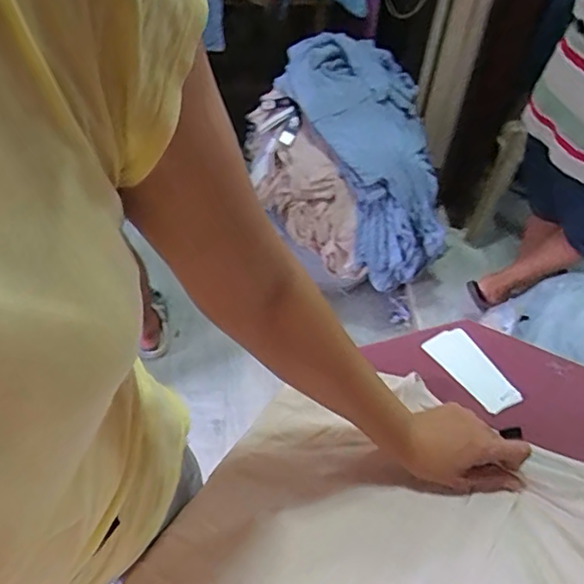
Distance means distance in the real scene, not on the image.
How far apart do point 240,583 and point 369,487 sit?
149 millimetres

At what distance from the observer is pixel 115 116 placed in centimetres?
26.4

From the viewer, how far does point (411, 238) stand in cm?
148.9

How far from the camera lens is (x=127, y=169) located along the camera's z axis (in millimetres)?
286

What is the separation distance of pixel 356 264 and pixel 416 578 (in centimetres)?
110.1

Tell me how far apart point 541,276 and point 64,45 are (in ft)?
5.20

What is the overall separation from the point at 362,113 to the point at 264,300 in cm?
116.1

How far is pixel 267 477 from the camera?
55.9cm

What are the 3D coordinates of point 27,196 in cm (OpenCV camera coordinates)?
(-11.5, -4.1, 23.7)

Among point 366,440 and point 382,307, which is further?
point 382,307

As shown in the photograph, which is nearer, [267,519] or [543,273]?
[267,519]

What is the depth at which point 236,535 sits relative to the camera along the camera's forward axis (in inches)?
20.79

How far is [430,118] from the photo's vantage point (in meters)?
1.68

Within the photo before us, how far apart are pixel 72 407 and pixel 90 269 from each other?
2.76 inches

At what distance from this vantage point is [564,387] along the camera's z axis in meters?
0.63

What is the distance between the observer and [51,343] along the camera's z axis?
0.25 m

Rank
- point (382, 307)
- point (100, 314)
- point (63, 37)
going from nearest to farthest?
point (63, 37) < point (100, 314) < point (382, 307)

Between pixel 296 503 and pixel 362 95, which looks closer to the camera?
pixel 296 503

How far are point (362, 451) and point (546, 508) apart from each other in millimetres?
184

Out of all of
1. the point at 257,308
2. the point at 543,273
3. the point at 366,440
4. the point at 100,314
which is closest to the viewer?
the point at 100,314

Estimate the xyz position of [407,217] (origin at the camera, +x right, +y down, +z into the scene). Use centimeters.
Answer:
(31.3, -20.1, 147.5)

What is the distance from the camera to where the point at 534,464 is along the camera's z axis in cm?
56.3

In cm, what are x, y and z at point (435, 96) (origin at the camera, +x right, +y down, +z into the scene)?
(42.9, -58.3, 163.3)
